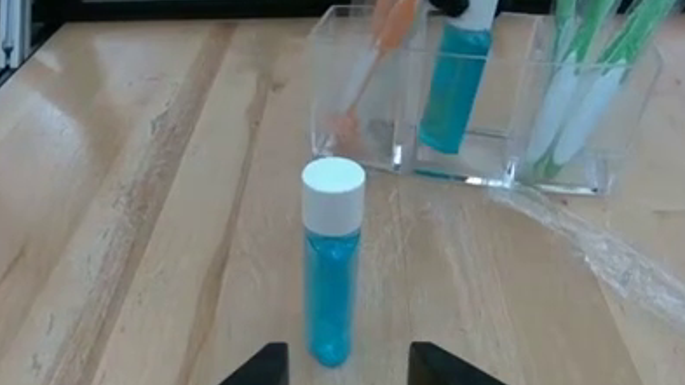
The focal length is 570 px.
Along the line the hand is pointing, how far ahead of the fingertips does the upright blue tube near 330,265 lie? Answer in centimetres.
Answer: 9.8 centimetres.
